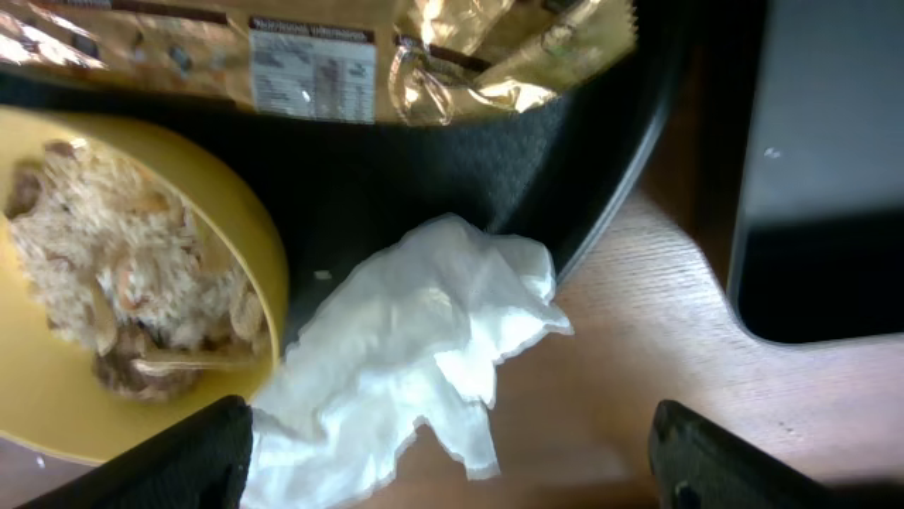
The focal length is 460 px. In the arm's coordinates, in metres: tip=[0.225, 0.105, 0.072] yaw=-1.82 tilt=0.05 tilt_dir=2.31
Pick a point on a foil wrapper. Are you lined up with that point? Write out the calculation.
Foil wrapper: pixel (325, 51)
Spot straight below the gripper: (450, 354)
Offset right in the image ≈ -0.032 m
Offset up in the image ≈ 0.067 m
Image right, in the arm's axes = (cos(yaw), sin(yaw)) = (cos(-1.82), sin(-1.82)) = (-0.247, -0.969)
Image up, in the arm's axes = (-sin(yaw), cos(yaw)) = (0.969, -0.247)
Move = offset right × image right + offset up × image up = -0.032 × (-0.247, -0.969) + 0.067 × (0.969, -0.247) = (0.073, 0.014) m
Target = tip + move = (0.225, 0.105) + (0.073, 0.014) = (0.298, 0.119) m
Distance to move = √(0.073² + 0.014²) = 0.074 m
Lined up (within 0.02 m)? 0.074 ≥ 0.02, so no
